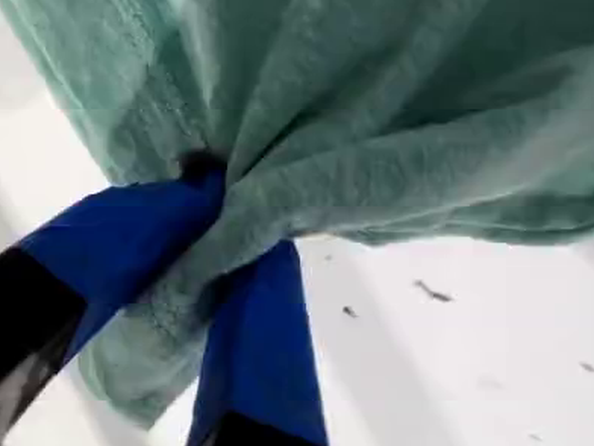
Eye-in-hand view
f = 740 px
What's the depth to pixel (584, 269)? 0.189 m
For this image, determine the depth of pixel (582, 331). 0.197 m
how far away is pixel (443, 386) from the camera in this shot 0.228 m
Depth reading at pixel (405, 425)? 0.242 m
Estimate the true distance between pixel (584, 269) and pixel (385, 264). 0.052 m
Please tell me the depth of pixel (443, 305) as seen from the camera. 0.214 m
